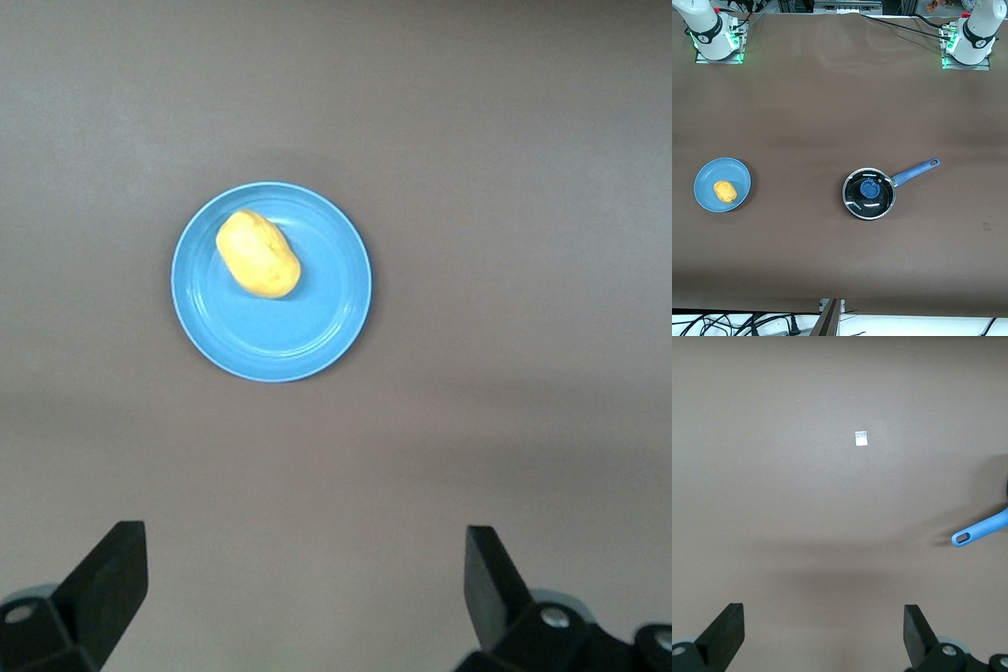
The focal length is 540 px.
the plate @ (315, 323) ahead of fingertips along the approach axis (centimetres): 40.4
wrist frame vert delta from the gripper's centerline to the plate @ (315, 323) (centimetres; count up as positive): 2.8
